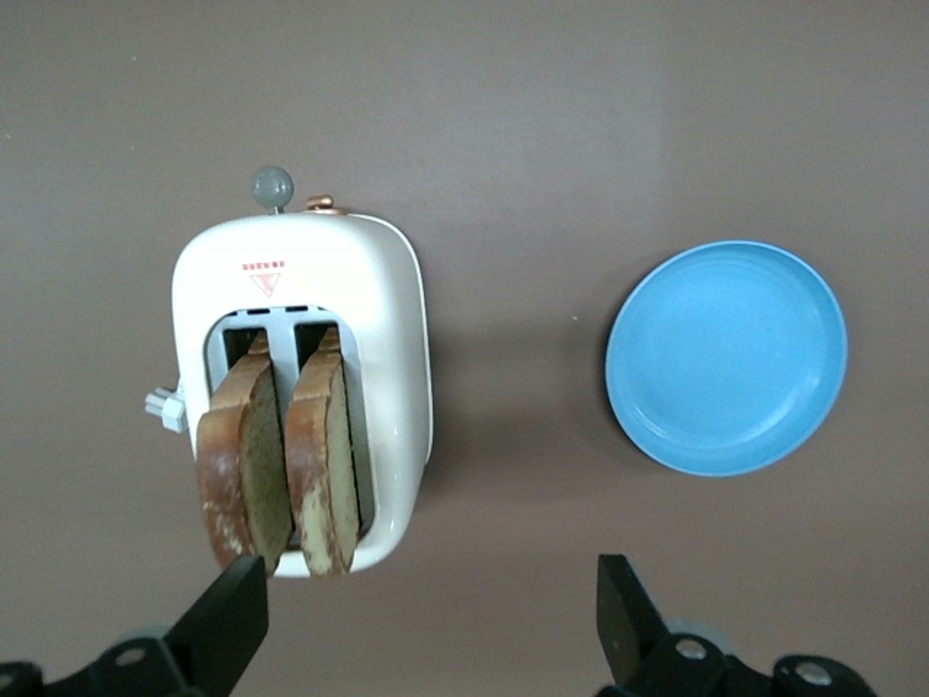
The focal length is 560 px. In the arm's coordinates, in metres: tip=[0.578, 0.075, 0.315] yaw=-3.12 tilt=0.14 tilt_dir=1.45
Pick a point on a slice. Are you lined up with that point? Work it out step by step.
Slice: pixel (321, 471)
Going straight down, the gripper lands at: (464, 341)
Error right in the image ≈ -0.059 m
Error up in the image ≈ -0.010 m
Image right, in the arm's axes = (cos(yaw), sin(yaw)) = (cos(-3.12), sin(-3.12)) = (-1.000, -0.022)
Image up, in the arm's axes = (-sin(yaw), cos(yaw)) = (0.022, -1.000)
Move = error right * image right + error up * image up = -0.059 * (-1.000, -0.022) + (-0.010) * (0.022, -1.000) = (0.059, 0.011) m
Goal = tip + move = (0.578, 0.075) + (0.059, 0.011) = (0.637, 0.086) m
Length of the move = sqrt(0.059^2 + 0.011^2) = 0.060 m
Lined up (within 0.02 m)? 0.060 >= 0.02, so no
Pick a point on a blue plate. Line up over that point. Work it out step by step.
Blue plate: pixel (727, 349)
Going straight down, the gripper lands at: (464, 341)
Error right in the image ≈ 0.224 m
Error up in the image ≈ -0.010 m
Image right, in the arm's axes = (cos(yaw), sin(yaw)) = (cos(-3.12), sin(-3.12)) = (-1.000, -0.022)
Image up, in the arm's axes = (-sin(yaw), cos(yaw)) = (0.022, -1.000)
Move = error right * image right + error up * image up = 0.224 * (-1.000, -0.022) + (-0.010) * (0.022, -1.000) = (-0.224, 0.005) m
Goal = tip + move = (0.578, 0.075) + (-0.224, 0.005) = (0.354, 0.080) m
Length of the move = sqrt((-0.224)^2 + 0.005^2) = 0.224 m
Lined up before moving (within 0.02 m)? 0.224 >= 0.02, so no
